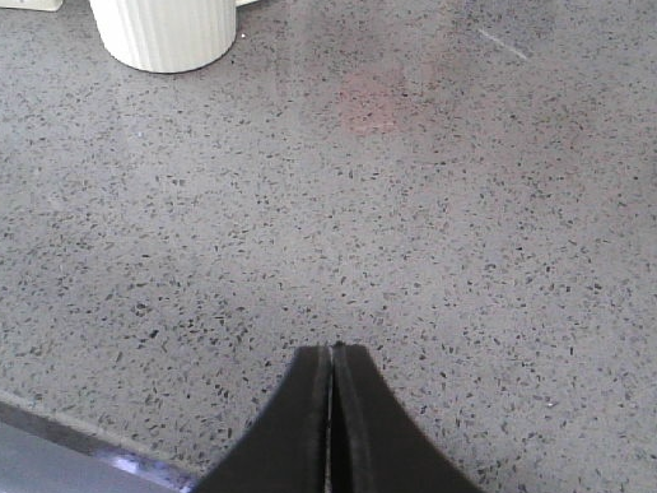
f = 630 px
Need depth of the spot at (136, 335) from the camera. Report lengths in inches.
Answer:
9.9
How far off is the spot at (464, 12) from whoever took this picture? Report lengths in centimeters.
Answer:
39.5
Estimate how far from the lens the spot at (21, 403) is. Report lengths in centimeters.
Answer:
23.4
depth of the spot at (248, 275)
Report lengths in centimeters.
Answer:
27.2
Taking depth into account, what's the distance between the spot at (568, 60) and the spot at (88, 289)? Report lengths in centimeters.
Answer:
29.5
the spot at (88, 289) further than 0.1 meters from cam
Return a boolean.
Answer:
true
